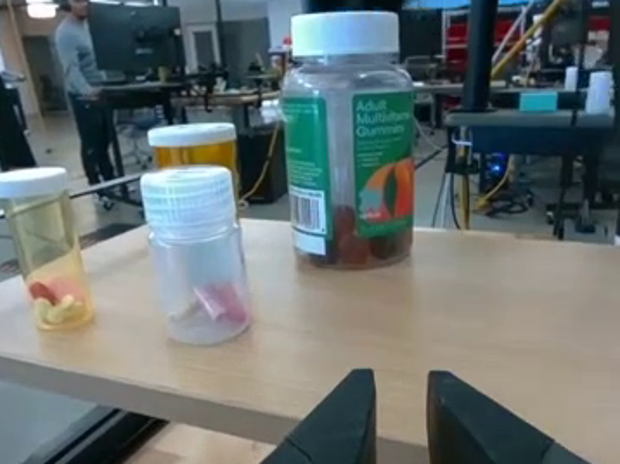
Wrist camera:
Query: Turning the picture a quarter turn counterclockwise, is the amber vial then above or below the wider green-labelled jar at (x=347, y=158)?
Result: below
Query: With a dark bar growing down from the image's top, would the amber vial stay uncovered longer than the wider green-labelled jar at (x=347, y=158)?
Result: yes
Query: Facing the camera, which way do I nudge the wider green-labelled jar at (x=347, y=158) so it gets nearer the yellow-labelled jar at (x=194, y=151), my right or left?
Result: right
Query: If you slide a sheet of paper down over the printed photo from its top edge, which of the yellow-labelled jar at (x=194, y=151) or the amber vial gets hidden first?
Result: the yellow-labelled jar
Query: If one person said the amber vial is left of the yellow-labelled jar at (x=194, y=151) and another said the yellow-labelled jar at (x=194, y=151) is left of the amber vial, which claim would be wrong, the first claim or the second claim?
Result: the second claim
